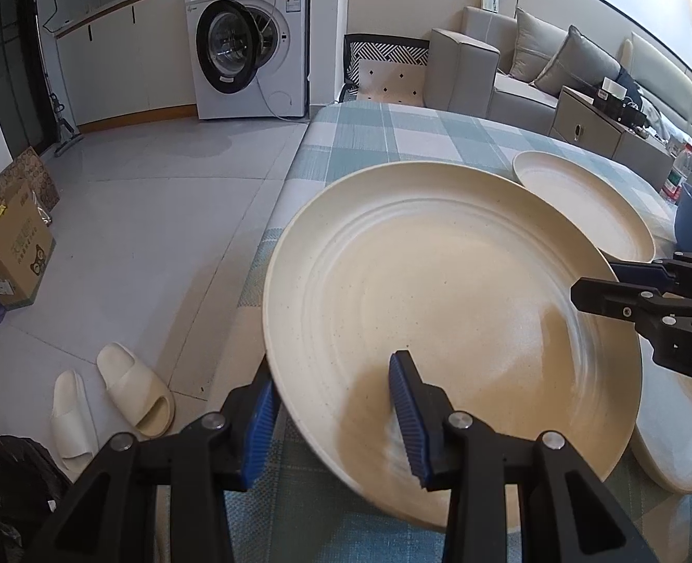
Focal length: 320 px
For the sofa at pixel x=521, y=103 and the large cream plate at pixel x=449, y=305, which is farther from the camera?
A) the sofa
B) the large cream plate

A

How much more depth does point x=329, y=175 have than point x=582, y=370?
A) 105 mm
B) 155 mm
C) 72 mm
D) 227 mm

B

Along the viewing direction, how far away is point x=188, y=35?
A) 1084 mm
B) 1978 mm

A

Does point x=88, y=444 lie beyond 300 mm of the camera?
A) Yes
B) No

A

